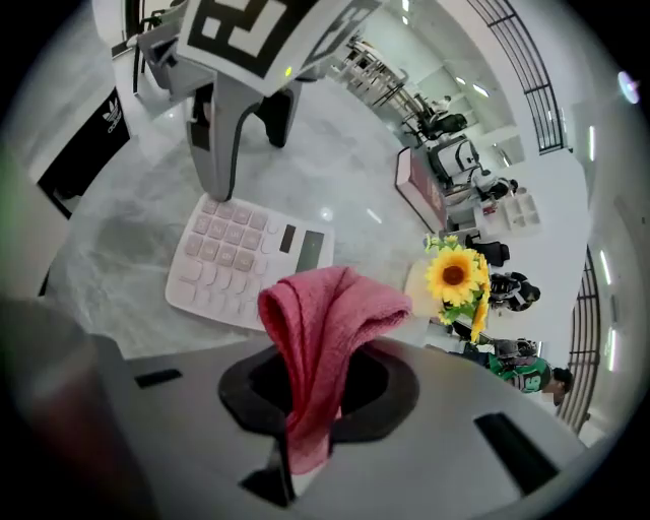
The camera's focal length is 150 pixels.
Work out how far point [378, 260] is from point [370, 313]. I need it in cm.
21
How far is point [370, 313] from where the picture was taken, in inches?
3
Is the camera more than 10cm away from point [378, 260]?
yep
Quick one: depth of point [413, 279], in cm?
29
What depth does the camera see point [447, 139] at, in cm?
248
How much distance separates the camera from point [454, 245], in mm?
261
